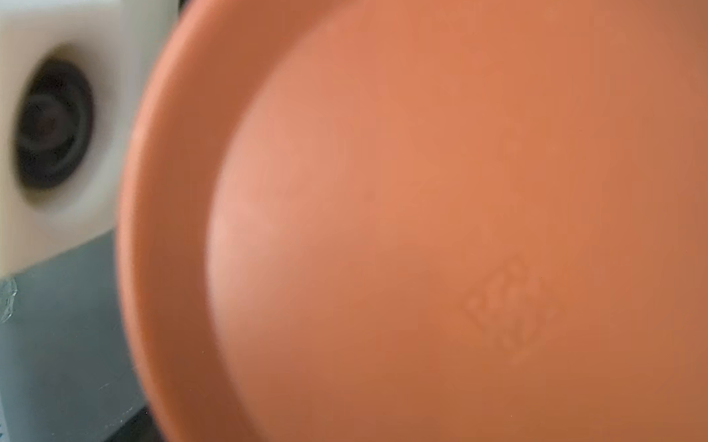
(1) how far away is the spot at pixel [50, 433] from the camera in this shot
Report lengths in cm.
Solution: 57.0 centimetres
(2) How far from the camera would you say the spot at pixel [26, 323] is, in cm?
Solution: 58.9 centimetres
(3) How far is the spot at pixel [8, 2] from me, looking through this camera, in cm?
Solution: 5.4 centimetres
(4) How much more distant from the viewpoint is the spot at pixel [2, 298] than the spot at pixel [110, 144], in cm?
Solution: 52.3 centimetres
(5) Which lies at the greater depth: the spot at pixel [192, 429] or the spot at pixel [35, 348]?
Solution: The spot at pixel [35, 348]
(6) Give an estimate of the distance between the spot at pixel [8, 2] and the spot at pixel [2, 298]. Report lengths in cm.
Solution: 66.2 centimetres
